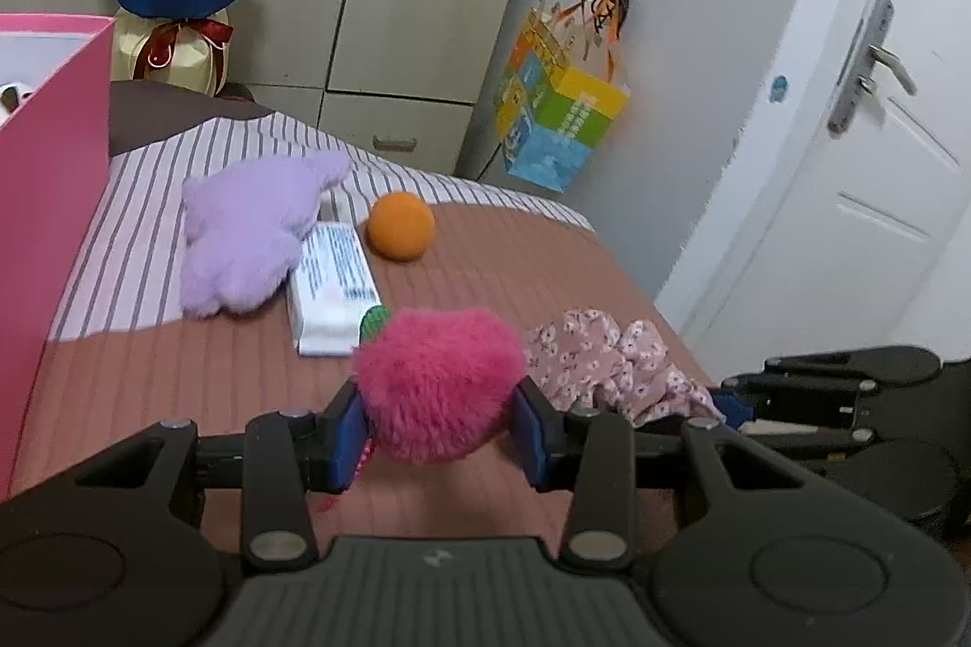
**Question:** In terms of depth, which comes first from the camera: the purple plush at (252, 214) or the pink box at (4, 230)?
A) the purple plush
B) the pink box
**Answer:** B

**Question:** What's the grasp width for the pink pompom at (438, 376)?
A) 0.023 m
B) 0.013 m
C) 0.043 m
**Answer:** C

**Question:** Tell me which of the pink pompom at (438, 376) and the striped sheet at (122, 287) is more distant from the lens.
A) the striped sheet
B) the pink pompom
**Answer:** A

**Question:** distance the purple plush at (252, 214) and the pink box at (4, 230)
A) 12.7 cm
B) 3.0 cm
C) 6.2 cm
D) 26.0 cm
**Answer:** A

